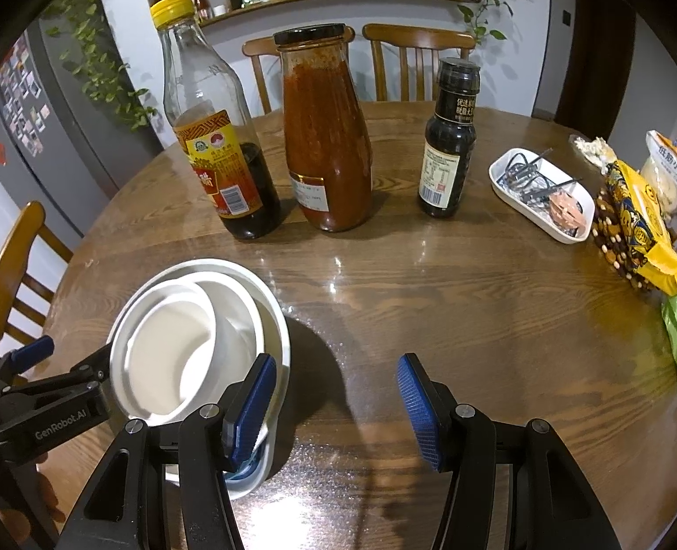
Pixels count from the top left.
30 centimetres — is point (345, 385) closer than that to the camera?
Yes
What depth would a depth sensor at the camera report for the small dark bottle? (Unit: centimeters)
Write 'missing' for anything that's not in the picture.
19.7 centimetres
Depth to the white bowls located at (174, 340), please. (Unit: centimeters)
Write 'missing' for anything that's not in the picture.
16.0 centimetres
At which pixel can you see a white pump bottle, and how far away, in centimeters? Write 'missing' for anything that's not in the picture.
missing
